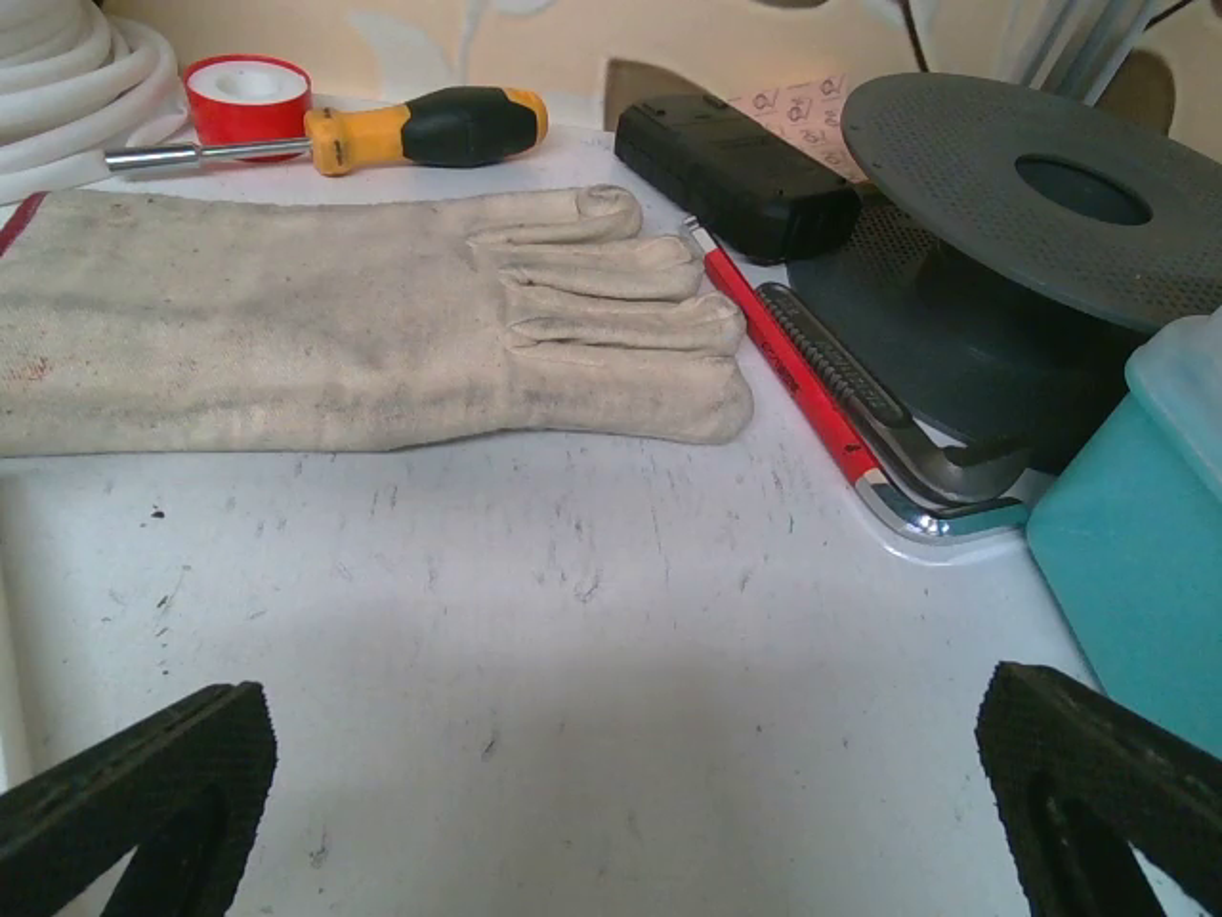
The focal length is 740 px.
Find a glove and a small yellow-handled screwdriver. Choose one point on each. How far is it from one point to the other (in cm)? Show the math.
Glove: at (172, 323), depth: about 22.2 cm
Small yellow-handled screwdriver: at (461, 125), depth: about 32.8 cm
Offset across the image: about 12.6 cm
Depth offset = 32.8 - 22.2 = 10.6 cm
Straight-line distance = sqrt(offset across the image^2 + depth offset^2) = sqrt(12.6^2 + 10.6^2) = 16.5 cm
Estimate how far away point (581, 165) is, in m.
0.368
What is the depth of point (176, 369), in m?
0.210
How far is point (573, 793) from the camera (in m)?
0.167
